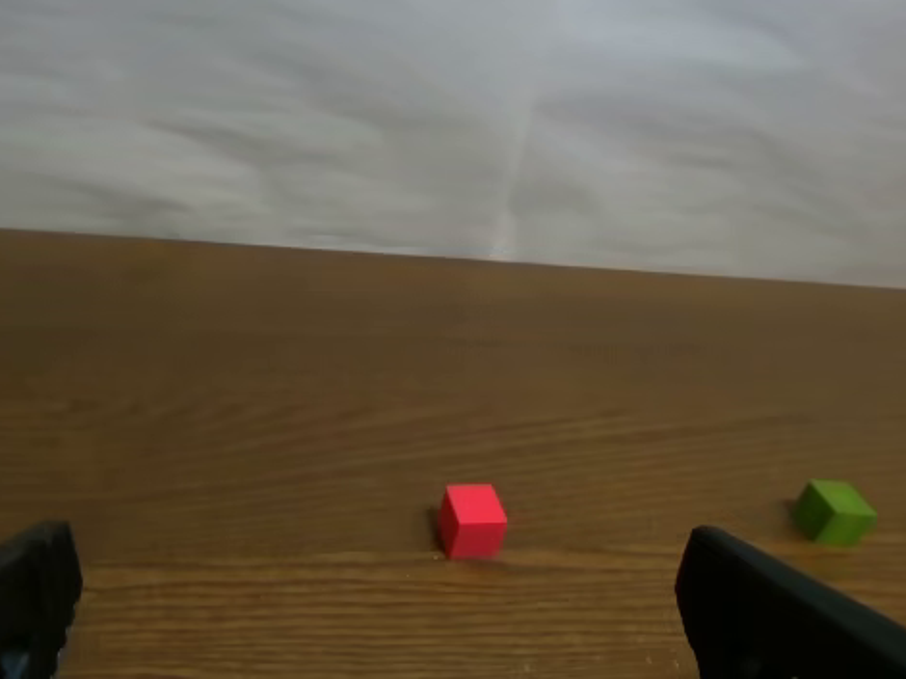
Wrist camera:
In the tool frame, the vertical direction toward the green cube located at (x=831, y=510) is down.
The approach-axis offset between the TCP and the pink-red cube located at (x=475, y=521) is 168 millimetres.
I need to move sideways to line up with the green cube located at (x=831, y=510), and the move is 261 millimetres to the right.
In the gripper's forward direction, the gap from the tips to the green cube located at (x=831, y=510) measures 212 millimetres.
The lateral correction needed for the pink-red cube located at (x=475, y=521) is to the right.
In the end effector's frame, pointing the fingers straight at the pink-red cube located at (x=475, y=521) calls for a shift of 47 millimetres to the right and 148 millimetres down.
